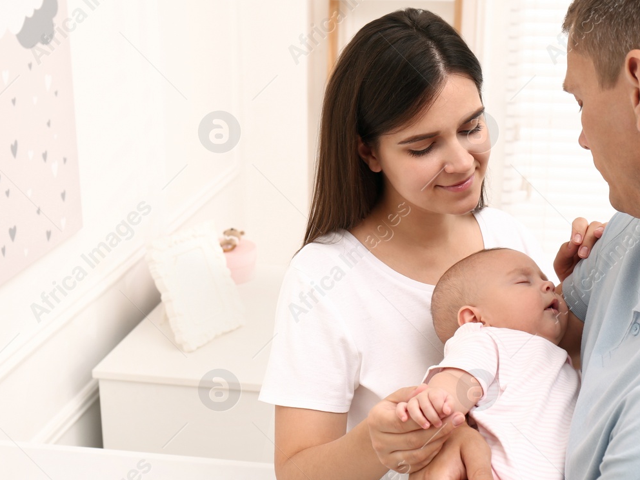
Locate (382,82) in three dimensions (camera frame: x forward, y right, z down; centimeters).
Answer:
(127, 10, -25)

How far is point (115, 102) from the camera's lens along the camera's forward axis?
7.63 ft

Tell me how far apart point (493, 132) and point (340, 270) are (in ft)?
7.39

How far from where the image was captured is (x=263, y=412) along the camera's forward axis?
2077 millimetres

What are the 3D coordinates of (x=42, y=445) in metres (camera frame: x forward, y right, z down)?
(1.45, -0.49, 0.37)

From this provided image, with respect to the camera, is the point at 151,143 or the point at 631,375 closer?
the point at 631,375

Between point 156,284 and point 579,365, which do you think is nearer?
point 579,365

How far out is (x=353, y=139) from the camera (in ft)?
4.34

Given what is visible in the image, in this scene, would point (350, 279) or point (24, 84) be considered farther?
point (24, 84)

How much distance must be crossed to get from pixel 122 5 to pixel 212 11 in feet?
2.45

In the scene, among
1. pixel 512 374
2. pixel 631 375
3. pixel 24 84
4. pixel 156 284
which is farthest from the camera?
pixel 156 284

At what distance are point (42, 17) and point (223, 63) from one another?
4.36ft

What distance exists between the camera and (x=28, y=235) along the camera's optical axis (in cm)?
188

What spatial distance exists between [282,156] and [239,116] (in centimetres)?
25

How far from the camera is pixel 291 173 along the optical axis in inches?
138

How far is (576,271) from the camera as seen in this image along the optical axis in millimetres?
1308

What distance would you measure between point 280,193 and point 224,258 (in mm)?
1120

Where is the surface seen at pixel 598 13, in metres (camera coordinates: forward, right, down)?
(0.88, 0.31, -0.25)

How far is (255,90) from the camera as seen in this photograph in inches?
136

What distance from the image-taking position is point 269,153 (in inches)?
138

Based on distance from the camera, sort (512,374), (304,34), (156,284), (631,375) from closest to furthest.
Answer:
(631,375) → (512,374) → (156,284) → (304,34)

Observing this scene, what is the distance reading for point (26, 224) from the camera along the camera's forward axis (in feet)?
6.15

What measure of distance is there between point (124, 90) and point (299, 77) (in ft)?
3.90
